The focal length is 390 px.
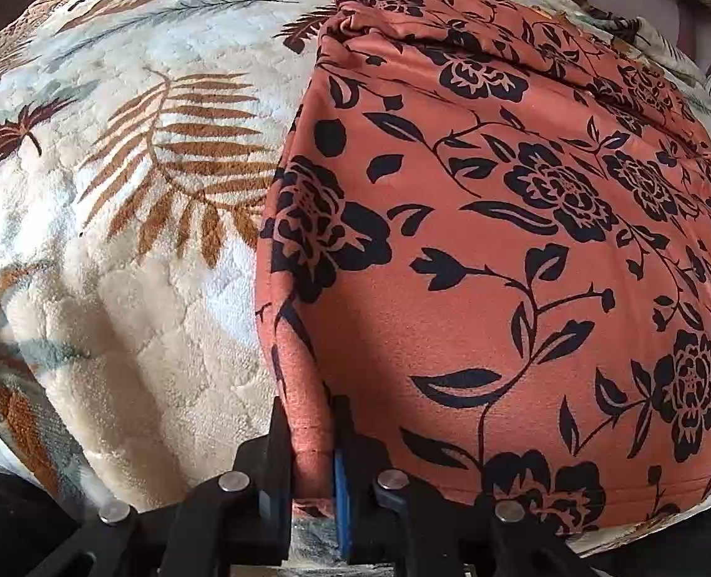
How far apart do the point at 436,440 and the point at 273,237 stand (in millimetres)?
92

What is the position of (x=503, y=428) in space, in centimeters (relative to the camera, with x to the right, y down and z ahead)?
(5.6, 5.0, 12.7)

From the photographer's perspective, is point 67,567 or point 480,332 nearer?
point 67,567

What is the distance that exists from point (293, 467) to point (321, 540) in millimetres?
55

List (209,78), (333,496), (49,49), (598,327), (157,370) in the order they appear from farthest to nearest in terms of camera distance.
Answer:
(49,49) → (209,78) → (598,327) → (157,370) → (333,496)

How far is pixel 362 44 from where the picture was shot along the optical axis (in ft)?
0.772

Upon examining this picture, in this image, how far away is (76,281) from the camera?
126 mm

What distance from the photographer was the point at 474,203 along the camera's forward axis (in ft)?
0.561

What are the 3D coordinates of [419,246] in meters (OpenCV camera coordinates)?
(0.026, -0.017, 0.155)

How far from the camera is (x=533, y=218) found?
172 mm

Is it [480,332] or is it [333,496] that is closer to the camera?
[333,496]

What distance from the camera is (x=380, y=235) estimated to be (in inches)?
6.10

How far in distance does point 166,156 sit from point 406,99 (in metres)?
0.134

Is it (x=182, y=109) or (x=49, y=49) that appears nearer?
(x=182, y=109)

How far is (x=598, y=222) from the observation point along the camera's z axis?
0.181 meters

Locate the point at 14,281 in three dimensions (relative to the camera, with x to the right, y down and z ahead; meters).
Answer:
(-0.145, -0.005, 0.116)

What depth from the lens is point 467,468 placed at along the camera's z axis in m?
0.121

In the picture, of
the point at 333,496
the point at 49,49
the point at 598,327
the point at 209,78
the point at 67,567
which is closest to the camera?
the point at 67,567

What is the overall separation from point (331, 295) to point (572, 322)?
0.344 ft

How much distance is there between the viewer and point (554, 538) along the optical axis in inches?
2.22

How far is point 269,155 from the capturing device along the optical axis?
0.175 metres

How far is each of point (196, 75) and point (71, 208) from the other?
12.8cm

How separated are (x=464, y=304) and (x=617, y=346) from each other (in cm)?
8.2
